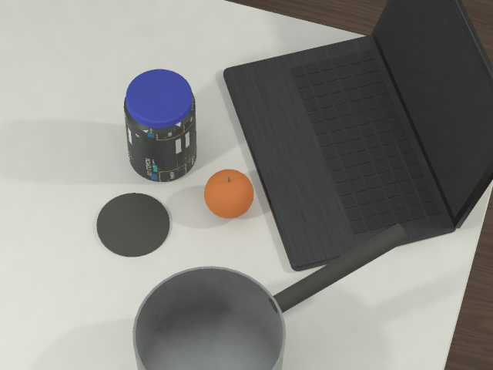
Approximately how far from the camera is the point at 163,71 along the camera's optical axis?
1.81 m

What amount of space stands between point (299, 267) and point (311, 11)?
4.203 feet

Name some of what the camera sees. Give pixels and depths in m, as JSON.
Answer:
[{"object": "jar", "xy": [160, 125], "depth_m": 1.777}]

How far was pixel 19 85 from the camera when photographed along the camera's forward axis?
6.432 feet

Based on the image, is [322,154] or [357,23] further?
[357,23]

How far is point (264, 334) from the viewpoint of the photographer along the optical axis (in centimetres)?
176.5

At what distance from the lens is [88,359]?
5.737 ft

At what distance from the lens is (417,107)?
1898 mm

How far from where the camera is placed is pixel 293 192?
6.108 ft

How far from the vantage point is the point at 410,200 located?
73.09 inches

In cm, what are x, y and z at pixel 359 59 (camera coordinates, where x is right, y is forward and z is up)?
(14.8, 197.3, 16.4)

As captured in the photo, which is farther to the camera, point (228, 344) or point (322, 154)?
point (322, 154)

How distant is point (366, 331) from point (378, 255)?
0.382 feet

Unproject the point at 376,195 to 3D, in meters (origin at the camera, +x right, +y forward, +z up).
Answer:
(0.161, 1.860, -0.013)

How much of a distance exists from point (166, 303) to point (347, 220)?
256 mm

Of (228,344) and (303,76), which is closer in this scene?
(228,344)

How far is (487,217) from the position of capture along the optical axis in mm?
2748

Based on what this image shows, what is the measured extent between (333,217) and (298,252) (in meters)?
0.07
